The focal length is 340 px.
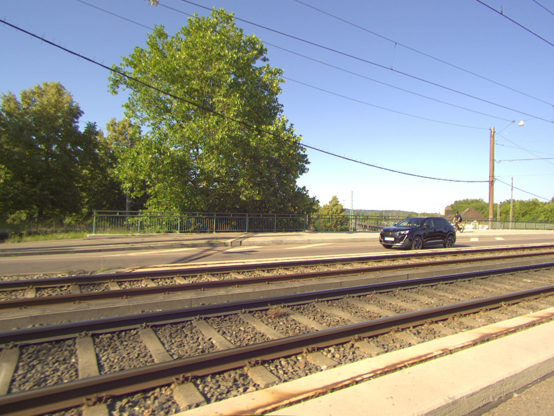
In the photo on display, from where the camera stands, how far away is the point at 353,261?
984cm

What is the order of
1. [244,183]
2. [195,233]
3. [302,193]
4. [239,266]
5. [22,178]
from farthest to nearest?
[22,178] > [302,193] > [244,183] > [195,233] > [239,266]

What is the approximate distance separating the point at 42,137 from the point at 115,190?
9538 mm

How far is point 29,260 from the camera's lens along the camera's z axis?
9.47m

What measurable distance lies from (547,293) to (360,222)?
876 inches

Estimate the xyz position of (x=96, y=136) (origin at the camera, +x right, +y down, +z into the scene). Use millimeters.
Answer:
(-19746, -7506, 36295)

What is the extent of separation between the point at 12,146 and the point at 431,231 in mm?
27812

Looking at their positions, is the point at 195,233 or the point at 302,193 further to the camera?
the point at 302,193

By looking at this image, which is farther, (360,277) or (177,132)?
(177,132)

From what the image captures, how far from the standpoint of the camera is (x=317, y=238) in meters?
20.0

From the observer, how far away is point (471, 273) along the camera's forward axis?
8.28 m

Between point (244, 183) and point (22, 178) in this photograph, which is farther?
point (22, 178)

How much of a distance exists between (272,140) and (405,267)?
14.8m

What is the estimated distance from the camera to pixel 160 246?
14.6 metres

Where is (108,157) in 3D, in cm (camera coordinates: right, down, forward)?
(-1754, -501, 3460)

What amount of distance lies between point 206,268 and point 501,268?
292 inches

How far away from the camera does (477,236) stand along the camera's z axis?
25107 mm

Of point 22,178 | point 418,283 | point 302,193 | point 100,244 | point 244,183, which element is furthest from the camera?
point 22,178

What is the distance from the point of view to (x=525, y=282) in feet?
25.3

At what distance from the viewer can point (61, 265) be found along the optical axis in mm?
8702

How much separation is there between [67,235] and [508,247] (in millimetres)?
20754

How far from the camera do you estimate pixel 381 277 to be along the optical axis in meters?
7.34

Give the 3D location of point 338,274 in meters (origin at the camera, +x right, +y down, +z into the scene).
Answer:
(1.23, 1.30, 7.01)
